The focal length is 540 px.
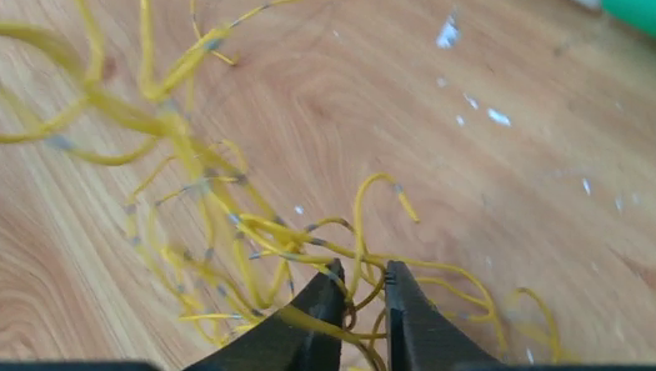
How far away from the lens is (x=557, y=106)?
0.563ft

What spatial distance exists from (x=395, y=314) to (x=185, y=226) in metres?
0.139

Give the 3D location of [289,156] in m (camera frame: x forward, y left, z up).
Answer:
(0.212, 0.014, 0.011)

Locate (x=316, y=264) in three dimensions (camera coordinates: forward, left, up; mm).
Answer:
(188, 3, -28)

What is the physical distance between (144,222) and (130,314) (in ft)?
0.124

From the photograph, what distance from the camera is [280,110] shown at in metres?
0.223

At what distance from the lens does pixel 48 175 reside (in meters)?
0.270

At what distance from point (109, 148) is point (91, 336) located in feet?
0.282

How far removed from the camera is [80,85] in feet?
0.934

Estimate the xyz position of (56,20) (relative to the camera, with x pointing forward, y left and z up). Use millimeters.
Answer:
(318, 148, 91)

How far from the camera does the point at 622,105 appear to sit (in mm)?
162

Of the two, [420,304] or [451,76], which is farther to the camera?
[451,76]

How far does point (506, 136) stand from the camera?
0.176 metres

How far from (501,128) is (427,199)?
0.114 ft

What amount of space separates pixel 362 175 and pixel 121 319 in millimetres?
111

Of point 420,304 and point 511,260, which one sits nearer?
point 420,304

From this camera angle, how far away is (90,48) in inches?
11.53

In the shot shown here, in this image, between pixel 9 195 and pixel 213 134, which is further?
pixel 9 195

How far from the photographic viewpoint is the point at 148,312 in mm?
213

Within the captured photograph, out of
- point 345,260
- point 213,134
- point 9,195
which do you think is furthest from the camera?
point 9,195

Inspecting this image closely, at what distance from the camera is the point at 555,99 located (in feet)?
0.568

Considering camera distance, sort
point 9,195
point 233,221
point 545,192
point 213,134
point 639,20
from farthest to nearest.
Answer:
1. point 9,195
2. point 213,134
3. point 233,221
4. point 545,192
5. point 639,20

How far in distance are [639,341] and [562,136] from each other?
0.219ft
